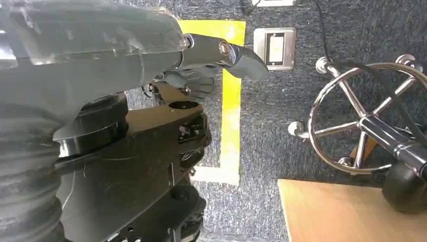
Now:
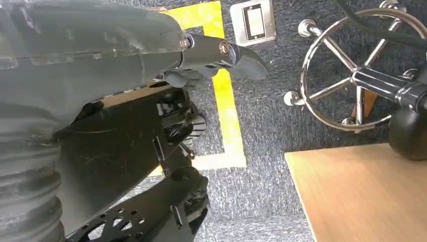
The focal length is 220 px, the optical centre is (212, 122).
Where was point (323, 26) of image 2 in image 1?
[340, 66]
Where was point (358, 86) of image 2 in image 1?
[363, 132]
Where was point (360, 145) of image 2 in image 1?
[353, 185]
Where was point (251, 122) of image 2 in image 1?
[252, 143]
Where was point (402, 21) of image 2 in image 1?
[416, 79]
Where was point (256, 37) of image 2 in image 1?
[273, 63]
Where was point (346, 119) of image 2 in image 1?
[343, 158]
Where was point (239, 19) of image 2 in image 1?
[260, 43]
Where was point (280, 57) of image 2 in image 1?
[292, 87]
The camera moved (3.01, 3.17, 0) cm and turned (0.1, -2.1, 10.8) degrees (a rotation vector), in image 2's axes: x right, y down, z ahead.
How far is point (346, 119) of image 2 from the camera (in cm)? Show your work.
Same point in image 1: (343, 158)
Lens distortion: small
Corrected for the turn = (343, 158) rotated by (-0.1, 2.1, -10.8) degrees = (359, 133)
Shift in y = 133 - 119 = 14 px
Pixels from centre = 133 - 122 = 11 px
Depth = (focal length * move down - pixels from centre * move ahead) / shift = (220 * 3.17 - 11 * 0) / 14 = (697.4 - 0) / 14 = 697.4 / 14 = 49.8 cm
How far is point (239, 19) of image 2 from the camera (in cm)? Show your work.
Same point in image 1: (260, 43)
Lens distortion: small
Corrected for the turn = (260, 43) rotated by (-0.1, 2.1, -10.8) degrees = (253, 34)
Shift in y = 34 - 19 = 15 px
Pixels from centre = 34 - 122 = -88 px
Depth = (focal length * move down - pixels from centre * move ahead) / shift = (220 * 3.17 - (-88) * 0) / 15 = (697.4 - 0) / 15 = 697.4 / 15 = 46.5 cm
